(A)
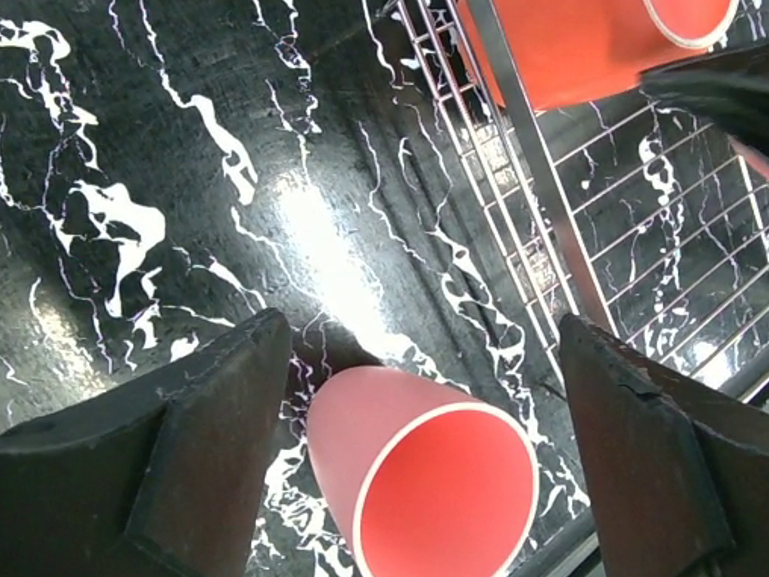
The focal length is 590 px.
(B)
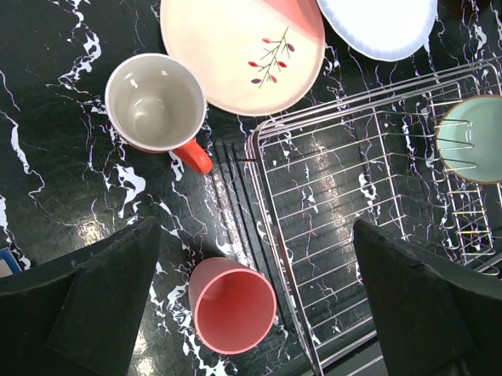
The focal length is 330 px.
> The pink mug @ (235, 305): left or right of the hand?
left
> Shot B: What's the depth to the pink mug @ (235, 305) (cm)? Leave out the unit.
36.5
